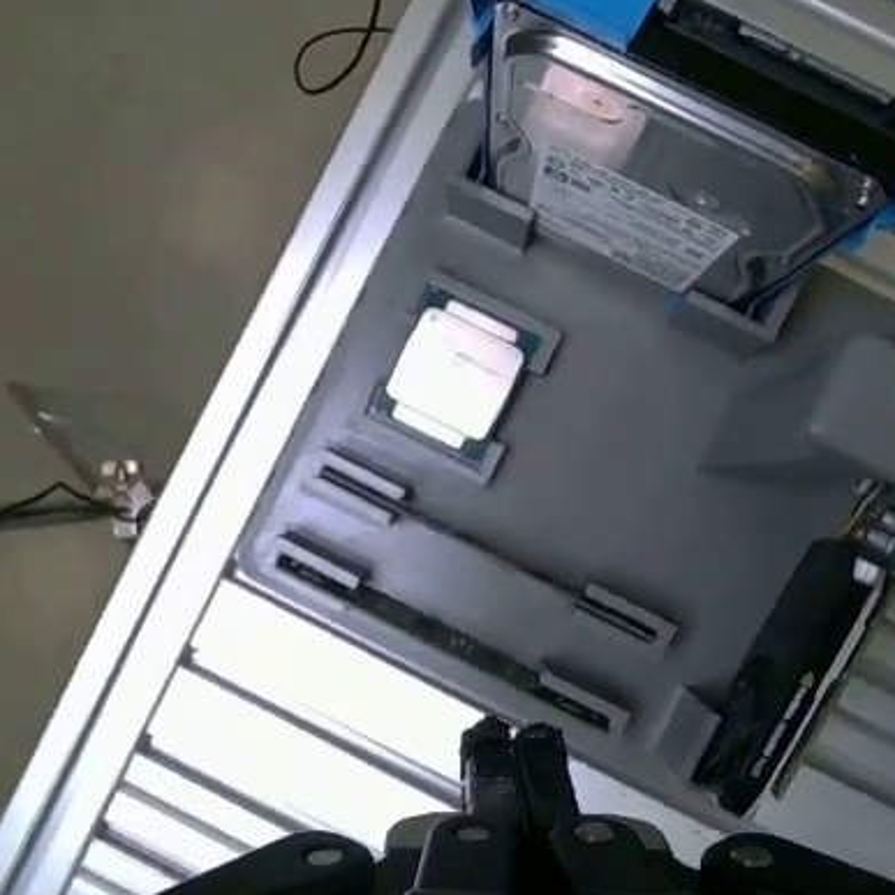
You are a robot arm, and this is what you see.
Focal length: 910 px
Query: To swap the square silver processor chip seen at <459, 368> and the hard drive, which way should someone at the camera slide the square silver processor chip seen at <459, 368>, right or left?
Result: Right
Query: Turn the image upside down: which of the square silver processor chip seen at <459, 368> or the hard drive would now appear lower?
Result: The hard drive
Query: Suppose the robot is aiming for the square silver processor chip seen at <459, 368> but is positioned above the hard drive by mistake. To fix this, should it move right or left?
Result: Left
